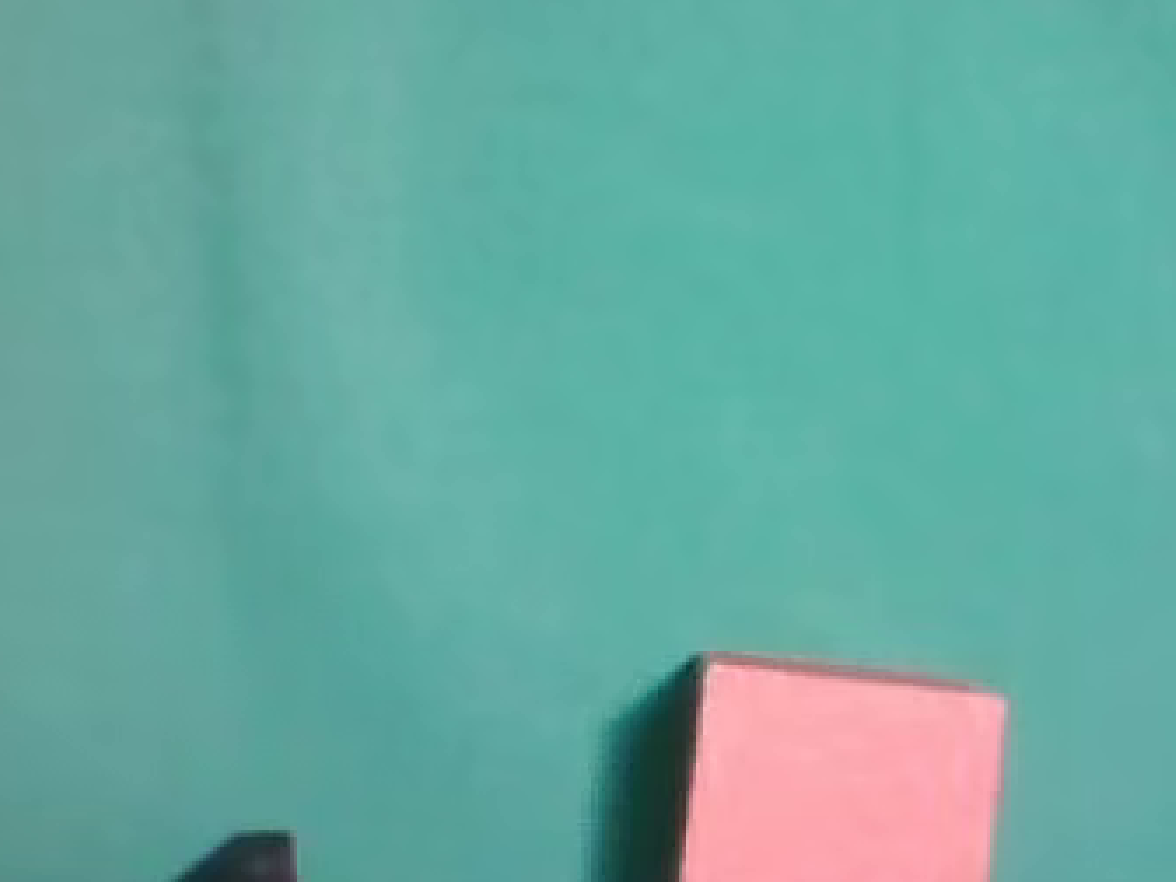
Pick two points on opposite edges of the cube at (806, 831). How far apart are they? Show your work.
Real span: about 2.9 cm
Edge pixels: (684, 819), (990, 849)
Span in the image = sqrt((990 - 684)^2 + (849 - 819)^2) = 307 px
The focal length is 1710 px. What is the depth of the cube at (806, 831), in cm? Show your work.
Distance from the camera = focal length * real span / span in the image = 1710 * 2.9 / 307 = 16.2 cm
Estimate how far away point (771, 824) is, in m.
0.158
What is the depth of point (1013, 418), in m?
0.193
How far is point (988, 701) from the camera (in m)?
0.160
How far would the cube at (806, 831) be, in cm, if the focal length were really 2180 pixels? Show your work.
Distance from the camera = focal length * real span / span in the image = 2180 * 2.9 / 307 = 20.6 cm
